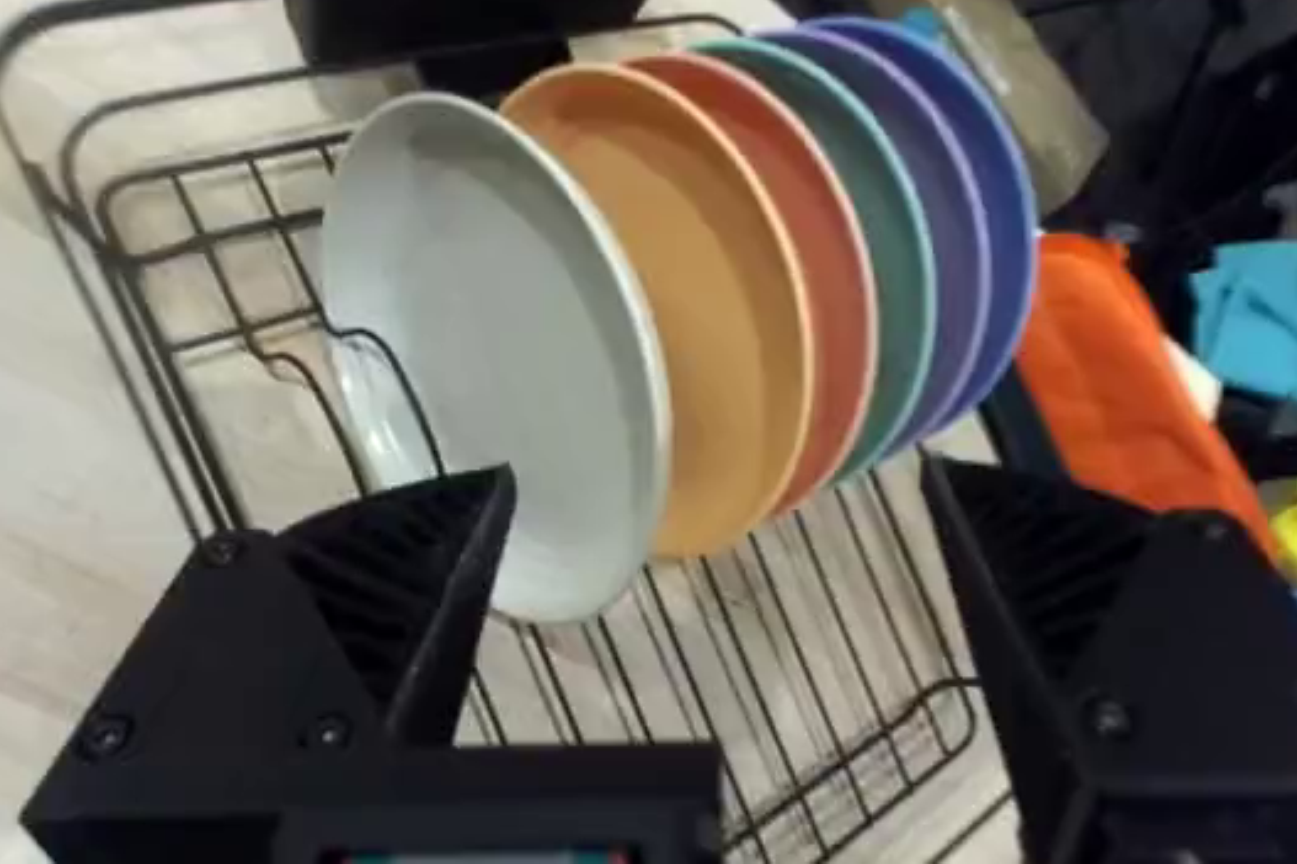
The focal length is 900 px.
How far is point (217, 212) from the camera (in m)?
0.352
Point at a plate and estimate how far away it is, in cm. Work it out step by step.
Position in the image: (665, 176)
Edges: (609, 68), (766, 516)
Apparent size = √((766 - 609)² + (516 - 68)²) = 475 px
Real size ≈ 15.8 cm
Depth = focal length × real size / apparent size = 900 × 15.8 / 475 = 29.9 cm
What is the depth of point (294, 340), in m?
0.357
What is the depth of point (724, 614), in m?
0.422
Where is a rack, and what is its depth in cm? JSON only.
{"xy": [776, 646], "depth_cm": 43.1}
